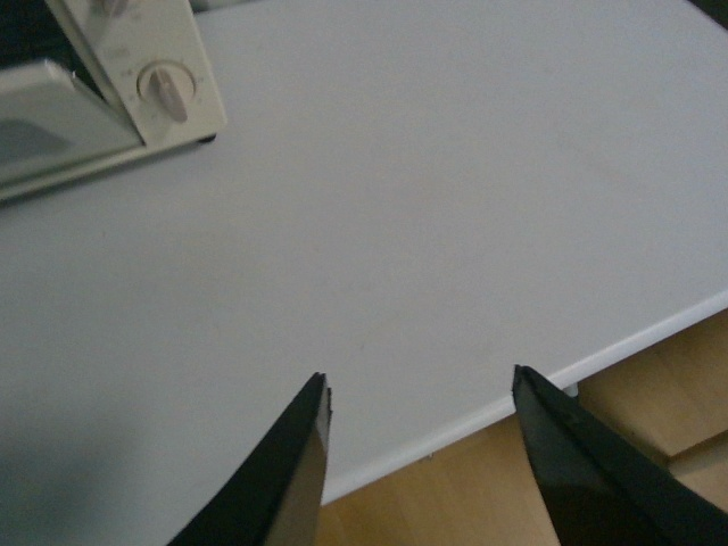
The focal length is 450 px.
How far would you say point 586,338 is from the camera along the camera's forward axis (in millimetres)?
308

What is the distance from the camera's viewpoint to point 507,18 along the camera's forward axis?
49.0 centimetres

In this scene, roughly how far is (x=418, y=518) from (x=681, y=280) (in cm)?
76.3

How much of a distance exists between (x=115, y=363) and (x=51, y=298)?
0.245 feet

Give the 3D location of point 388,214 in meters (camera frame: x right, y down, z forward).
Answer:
(0.019, -0.051, 0.361)

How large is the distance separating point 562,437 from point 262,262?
0.939ft

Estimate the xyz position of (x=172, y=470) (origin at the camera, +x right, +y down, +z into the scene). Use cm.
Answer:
(-11.5, 11.4, 26.8)

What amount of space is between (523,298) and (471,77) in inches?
9.57

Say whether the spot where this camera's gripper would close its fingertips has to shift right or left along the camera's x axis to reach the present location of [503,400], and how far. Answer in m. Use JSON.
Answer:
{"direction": "right", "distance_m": 0.080}

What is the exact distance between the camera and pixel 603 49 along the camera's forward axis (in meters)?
0.466

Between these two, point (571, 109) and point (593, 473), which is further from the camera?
point (571, 109)

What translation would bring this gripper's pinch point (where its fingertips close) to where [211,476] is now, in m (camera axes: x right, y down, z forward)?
(-0.099, 0.095, 0.166)

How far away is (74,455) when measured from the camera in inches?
10.64

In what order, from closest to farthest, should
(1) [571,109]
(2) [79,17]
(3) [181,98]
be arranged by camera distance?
(2) [79,17], (3) [181,98], (1) [571,109]

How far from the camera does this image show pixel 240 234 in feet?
1.148

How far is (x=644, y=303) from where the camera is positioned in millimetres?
321

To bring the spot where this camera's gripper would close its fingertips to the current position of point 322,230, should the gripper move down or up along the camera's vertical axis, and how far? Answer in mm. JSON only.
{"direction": "up", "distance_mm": 60}

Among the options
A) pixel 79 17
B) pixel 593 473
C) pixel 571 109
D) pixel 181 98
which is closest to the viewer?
pixel 593 473

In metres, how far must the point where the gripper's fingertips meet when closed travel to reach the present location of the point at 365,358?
0.203

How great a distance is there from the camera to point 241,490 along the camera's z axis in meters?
0.067

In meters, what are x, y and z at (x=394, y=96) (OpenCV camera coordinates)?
(0.028, -0.173, 0.429)

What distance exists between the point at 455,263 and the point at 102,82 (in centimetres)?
26.7

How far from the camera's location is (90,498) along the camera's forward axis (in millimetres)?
259

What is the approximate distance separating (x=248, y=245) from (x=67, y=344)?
0.456ft

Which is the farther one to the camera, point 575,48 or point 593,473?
point 575,48

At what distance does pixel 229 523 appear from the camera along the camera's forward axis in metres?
0.061

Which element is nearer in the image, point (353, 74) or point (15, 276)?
point (15, 276)
